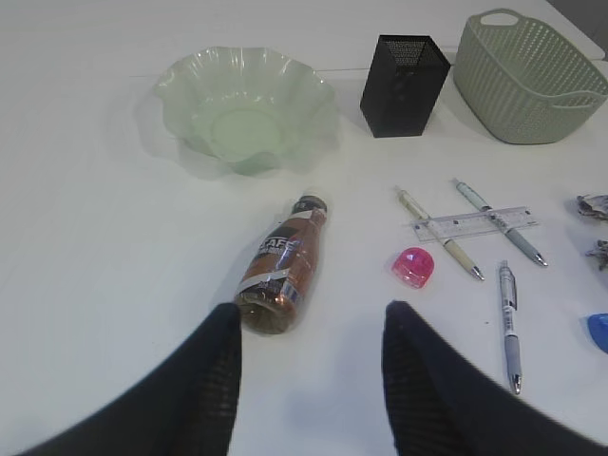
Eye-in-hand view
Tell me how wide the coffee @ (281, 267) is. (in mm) 57 mm, roughly.
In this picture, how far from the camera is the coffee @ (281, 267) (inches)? 15.9 in.
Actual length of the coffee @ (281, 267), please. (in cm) About 14.9 cm.
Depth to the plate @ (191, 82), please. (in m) I'd say 0.585 m.
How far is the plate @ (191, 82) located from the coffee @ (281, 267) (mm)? approx 303 mm
